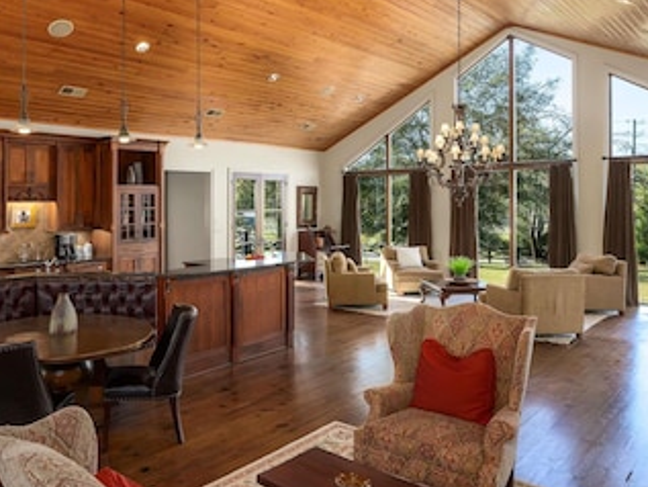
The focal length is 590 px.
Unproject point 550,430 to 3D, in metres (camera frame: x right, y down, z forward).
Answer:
(1.56, 1.32, 4.54)

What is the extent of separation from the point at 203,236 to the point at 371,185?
3.93 m

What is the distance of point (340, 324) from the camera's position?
7.98 meters

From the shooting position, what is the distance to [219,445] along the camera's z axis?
389 centimetres

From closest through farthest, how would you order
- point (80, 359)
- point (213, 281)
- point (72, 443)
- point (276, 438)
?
point (72, 443) → point (80, 359) → point (276, 438) → point (213, 281)

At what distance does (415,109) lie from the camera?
38.4 feet

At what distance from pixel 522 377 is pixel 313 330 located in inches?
177

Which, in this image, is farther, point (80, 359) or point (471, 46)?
point (471, 46)

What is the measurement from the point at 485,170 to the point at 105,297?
7.84 m

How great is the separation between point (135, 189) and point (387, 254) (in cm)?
470

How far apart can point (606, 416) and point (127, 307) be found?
12.7 ft

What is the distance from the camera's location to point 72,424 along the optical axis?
5.79ft

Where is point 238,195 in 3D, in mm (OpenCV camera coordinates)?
(-1596, -872, 10419)

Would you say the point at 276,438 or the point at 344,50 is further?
the point at 344,50

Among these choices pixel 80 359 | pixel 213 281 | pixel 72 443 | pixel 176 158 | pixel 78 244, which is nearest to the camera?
pixel 72 443

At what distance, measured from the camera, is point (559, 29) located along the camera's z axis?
9.70 m

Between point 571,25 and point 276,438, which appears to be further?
point 571,25

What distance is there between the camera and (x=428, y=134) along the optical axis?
38.2ft

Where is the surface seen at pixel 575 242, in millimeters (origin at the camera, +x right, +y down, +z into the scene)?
(4043, -39, 10558)

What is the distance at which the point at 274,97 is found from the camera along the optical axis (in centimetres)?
910

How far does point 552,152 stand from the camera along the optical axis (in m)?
10.8

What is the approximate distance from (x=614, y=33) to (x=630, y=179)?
253cm

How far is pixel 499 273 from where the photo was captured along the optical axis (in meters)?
11.3
